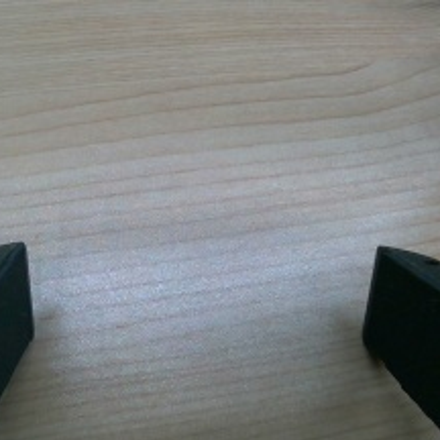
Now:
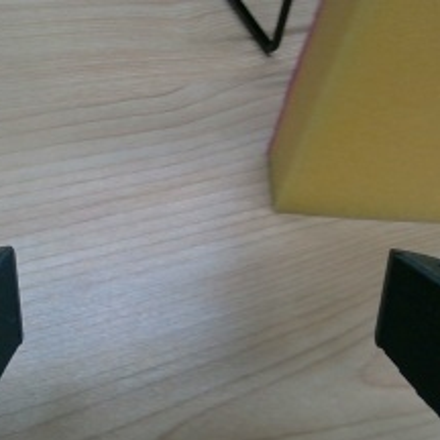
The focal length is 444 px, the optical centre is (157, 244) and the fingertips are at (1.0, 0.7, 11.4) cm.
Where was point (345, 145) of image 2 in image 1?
out of view
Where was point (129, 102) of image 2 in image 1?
[301, 80]
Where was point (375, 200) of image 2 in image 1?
out of view
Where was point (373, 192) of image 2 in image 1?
out of view
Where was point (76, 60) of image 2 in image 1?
[233, 22]
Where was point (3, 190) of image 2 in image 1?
[153, 181]
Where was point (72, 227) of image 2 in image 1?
[241, 237]
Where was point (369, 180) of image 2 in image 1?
out of view
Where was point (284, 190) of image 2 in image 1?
out of view
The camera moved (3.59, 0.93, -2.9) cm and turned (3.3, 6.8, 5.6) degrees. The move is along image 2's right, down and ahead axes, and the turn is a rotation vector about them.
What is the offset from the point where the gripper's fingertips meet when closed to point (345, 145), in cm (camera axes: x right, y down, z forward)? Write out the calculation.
In image 1: out of view, so can't triangulate
Depth ≈ 12.7 cm
Right of the camera = (x - centre x) × depth / focal length = (345 - 157) × 12.7 / 444 = 5.4 cm
Down from the camera = (y - centre y) × depth / focal length = (145 - 244) × 12.7 / 444 = -2.8 cm
From the fingertips = (right, down, depth) - fingertips = (5.4, -2.8, 12.7) - (1.0, 0.7, 11.4) = (4.4, -3.5, 1.3) cm
Between the fingers? no
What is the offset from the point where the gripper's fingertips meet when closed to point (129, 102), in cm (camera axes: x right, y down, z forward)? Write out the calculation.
In image 1: (301, 80)
Lens distortion: small
Corrected for the turn = (301, 80) rotated by (-3.3, -6.8, -5.6) degrees = (228, 103)
Parallax in x = 228 - 129 = 99 px
Pixels from centre = 228 - 157 = 71 px
Depth = (focal length × move right - pixels from centre × move ahead) / parallax = (444 × 3.59 - 71 × (-2.9)) / 99 = (1593.96 - (-205.9)) / 99 = 1799.86 / 99 = 18.2 cm
Right of the camera = (x - centre x) × depth / focal length = (129 - 157) × 18.2 / 444 = -1.1 cm
Down from the camera = (y - centre y) × depth / focal length = (102 - 244) × 18.2 / 444 = -5.8 cm
From the fingertips = (right, down, depth) - fingertips = (-1.1, -5.8, 18.2) - (1.0, 0.7, 11.4) = (-2.1, -6.5, 6.8) cm
Between the fingers? no
